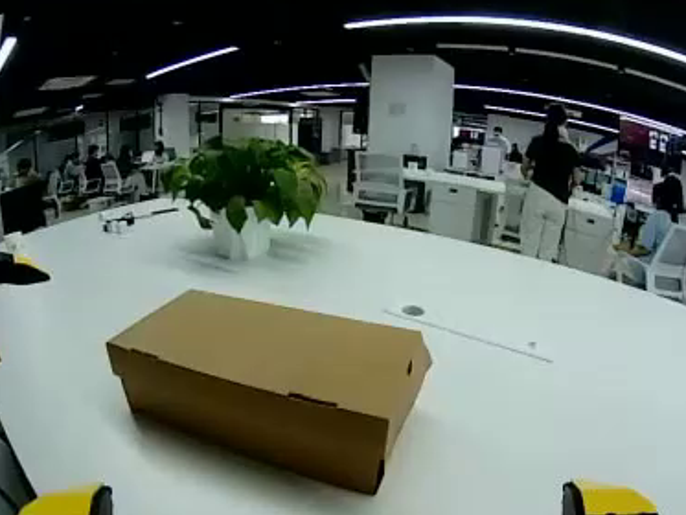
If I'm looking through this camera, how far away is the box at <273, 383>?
293 millimetres
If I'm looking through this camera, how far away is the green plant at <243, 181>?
806 millimetres
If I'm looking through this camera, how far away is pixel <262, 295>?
698 millimetres
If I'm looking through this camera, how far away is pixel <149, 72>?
5405 millimetres
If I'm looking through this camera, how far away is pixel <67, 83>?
4731 millimetres
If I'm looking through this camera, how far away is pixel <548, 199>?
2490 millimetres
